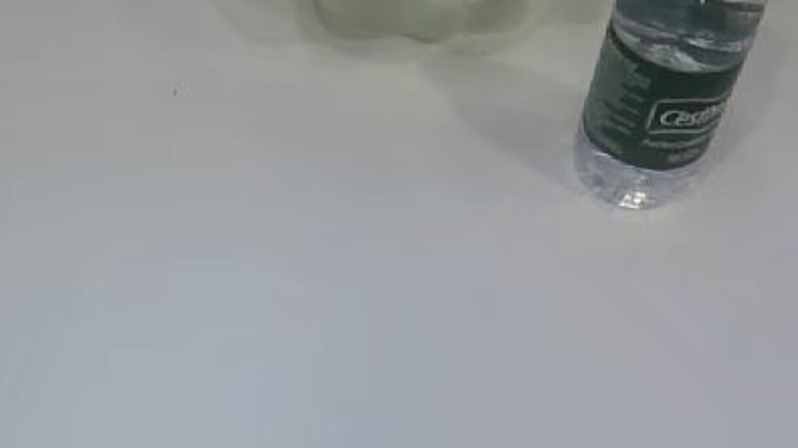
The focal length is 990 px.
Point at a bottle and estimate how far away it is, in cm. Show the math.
Pixel: (673, 67)
Edges: (608, 19), (740, 70)
Size in pixels = √((740 - 608)² + (70 - 19)²) = 142 px
Actual size ≈ 5.7 cm
Depth = focal length × actual size / size in pixels = 990 × 5.7 / 142 = 39.7 cm
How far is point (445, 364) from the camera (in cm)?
41.0
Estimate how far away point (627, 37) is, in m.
0.408
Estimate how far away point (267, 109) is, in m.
0.495
